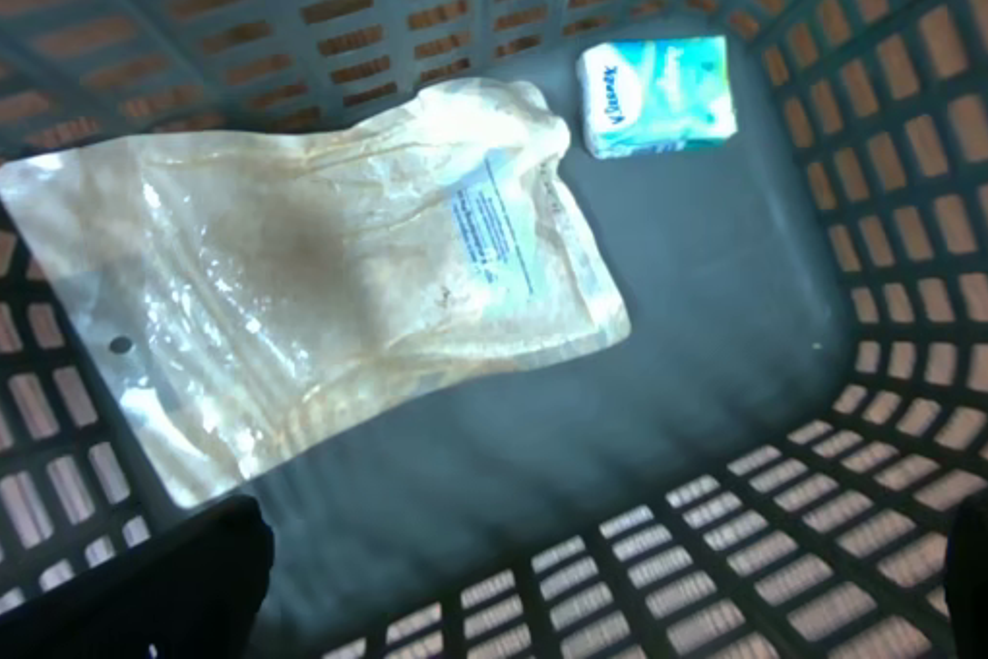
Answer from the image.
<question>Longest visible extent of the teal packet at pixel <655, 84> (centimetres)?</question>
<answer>Approximately 7.5 centimetres.</answer>
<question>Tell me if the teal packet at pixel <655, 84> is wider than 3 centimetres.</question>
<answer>yes</answer>
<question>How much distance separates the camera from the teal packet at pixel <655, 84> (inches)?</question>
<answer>Approximately 12.2 inches.</answer>
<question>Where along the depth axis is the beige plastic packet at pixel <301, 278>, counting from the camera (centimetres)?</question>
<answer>It's roughly 27.3 centimetres from the lens.</answer>
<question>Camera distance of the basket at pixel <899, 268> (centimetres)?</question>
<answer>It's 29.7 centimetres away.</answer>
